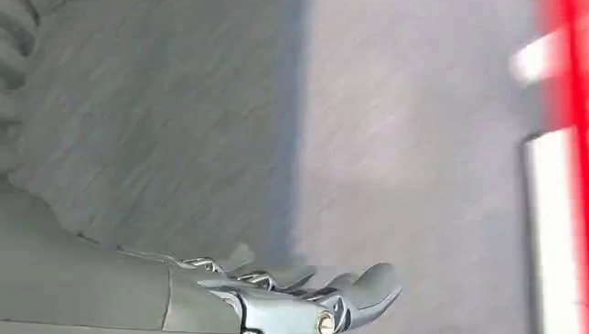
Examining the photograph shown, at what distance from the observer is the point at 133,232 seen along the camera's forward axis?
37.74 inches

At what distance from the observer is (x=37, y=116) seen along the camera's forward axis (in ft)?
2.92

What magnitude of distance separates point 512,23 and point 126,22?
7.187 ft

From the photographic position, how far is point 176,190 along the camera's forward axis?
1.04 meters

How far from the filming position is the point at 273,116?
1.25 metres

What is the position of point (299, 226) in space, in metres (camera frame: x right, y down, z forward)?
(0.016, 0.190, 1.256)

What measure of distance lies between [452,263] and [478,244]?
0.22 metres

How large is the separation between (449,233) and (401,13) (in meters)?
0.97

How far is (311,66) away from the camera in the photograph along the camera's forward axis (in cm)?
138.1

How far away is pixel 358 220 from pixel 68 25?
104.1cm

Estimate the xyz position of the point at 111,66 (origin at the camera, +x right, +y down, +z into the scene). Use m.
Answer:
(-0.464, -0.254, 0.995)

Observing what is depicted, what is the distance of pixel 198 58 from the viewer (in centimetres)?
113.6

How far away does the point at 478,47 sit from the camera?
6.801 feet

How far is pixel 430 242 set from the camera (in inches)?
62.89

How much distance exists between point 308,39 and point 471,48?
1.07 meters

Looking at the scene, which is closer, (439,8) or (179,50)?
(179,50)

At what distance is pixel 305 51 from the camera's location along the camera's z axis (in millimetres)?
1373

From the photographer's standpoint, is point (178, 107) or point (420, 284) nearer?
point (178, 107)

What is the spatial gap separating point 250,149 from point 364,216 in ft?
1.65

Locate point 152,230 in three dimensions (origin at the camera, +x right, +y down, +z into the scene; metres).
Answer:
(-0.359, 0.160, 0.986)
